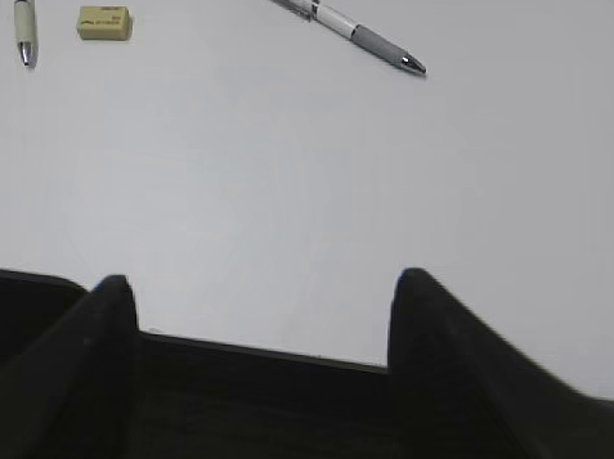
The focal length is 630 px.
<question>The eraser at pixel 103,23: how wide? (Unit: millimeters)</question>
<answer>23</answer>
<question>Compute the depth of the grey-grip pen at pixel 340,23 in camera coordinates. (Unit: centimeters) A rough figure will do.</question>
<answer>42</answer>
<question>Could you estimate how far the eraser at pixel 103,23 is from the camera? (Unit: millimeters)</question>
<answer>429</answer>
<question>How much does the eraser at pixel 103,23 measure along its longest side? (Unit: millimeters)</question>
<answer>36</answer>
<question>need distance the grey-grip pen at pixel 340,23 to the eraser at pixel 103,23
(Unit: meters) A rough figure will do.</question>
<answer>0.16</answer>
